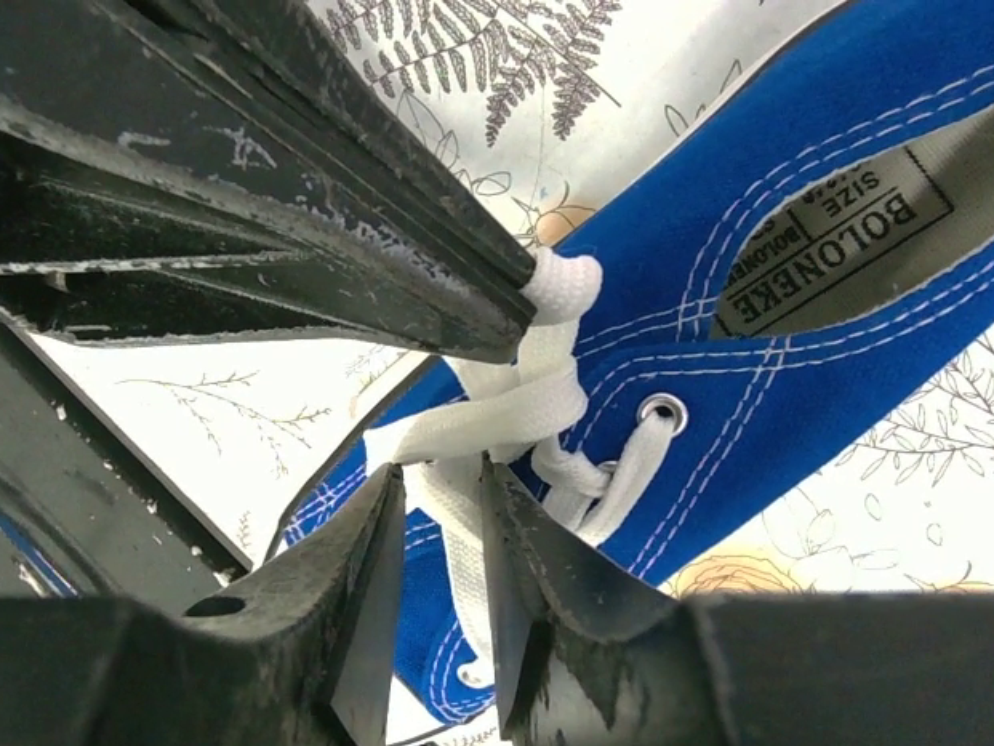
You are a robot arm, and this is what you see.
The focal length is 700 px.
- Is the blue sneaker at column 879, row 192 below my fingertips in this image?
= no
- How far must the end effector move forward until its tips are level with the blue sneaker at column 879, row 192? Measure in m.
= 0.044
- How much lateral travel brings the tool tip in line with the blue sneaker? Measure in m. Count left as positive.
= -0.093
